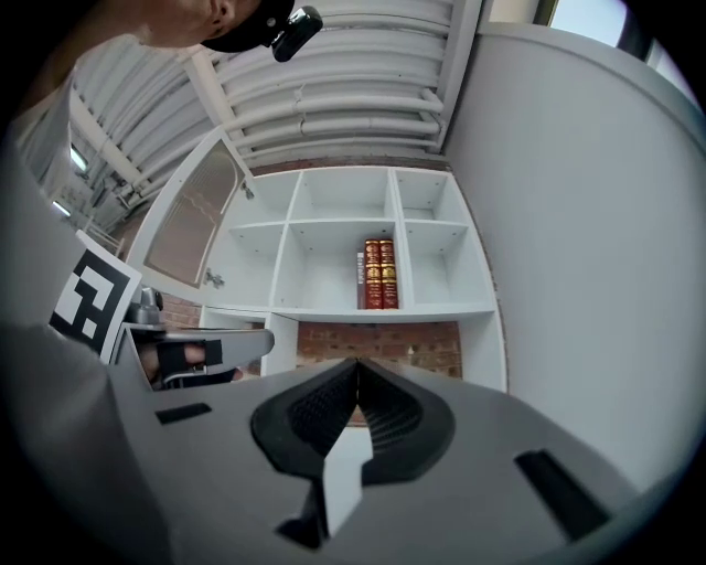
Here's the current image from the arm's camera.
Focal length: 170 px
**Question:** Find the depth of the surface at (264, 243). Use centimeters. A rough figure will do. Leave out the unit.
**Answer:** 68

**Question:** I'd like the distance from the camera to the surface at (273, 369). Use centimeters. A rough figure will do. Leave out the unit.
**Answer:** 43

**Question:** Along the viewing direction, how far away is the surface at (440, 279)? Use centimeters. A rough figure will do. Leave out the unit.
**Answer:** 71

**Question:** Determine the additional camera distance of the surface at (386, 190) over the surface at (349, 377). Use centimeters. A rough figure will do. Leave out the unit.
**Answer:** 64

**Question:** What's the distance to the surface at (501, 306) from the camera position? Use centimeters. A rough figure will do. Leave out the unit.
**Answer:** 67

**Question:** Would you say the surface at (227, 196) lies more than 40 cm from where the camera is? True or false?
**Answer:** True

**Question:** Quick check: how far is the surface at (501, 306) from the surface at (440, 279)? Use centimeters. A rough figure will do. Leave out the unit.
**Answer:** 37

